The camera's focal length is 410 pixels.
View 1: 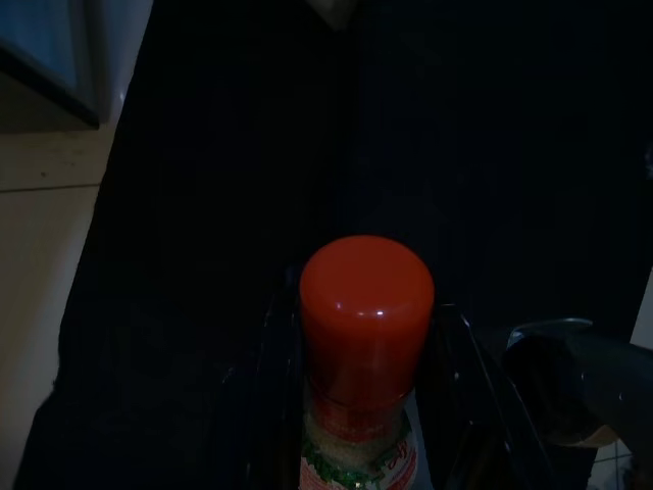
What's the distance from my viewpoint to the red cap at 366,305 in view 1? 6.9 centimeters
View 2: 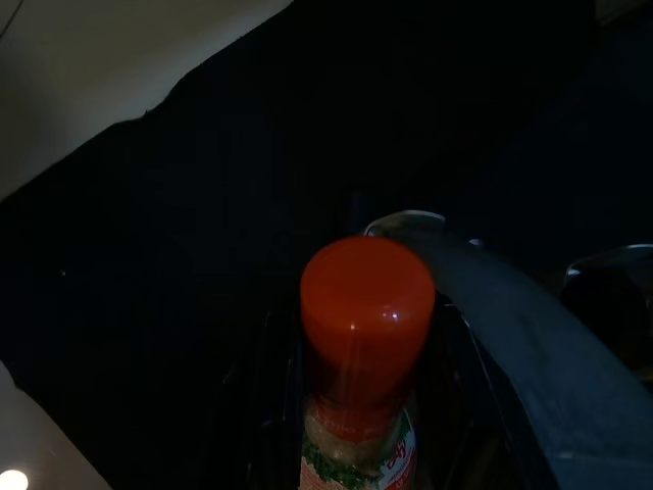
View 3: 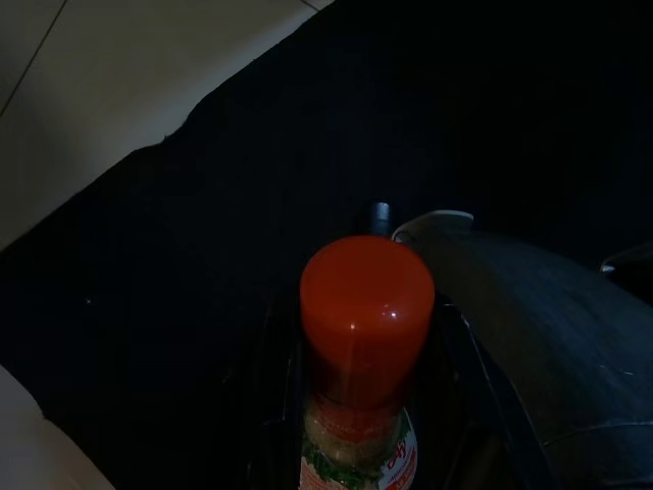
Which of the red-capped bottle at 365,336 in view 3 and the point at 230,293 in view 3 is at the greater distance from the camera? The point at 230,293 in view 3
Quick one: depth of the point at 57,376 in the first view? 56.4 centimeters
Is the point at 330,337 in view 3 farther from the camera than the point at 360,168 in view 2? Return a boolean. False
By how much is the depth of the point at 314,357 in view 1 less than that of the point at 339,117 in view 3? 45.2 centimeters
